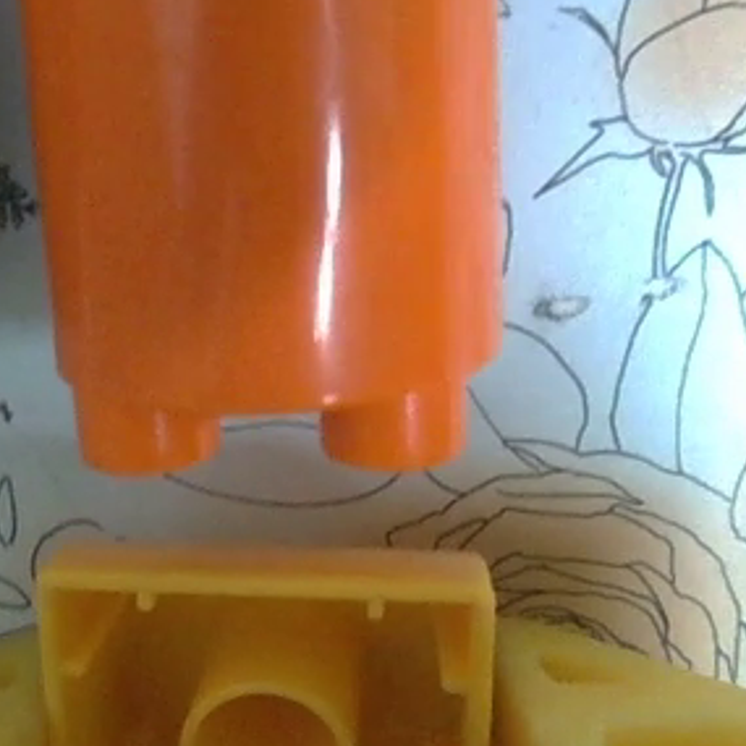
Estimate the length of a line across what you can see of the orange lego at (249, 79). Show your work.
Real span ≈ 2.9 cm
Opposite edges: (29, 83), (498, 75)
Apparent span = √((498 - 29)² + (83 - 75)²) = 469 px
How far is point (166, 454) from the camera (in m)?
0.063
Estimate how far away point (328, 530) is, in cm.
9.3
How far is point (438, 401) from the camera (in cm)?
6.1
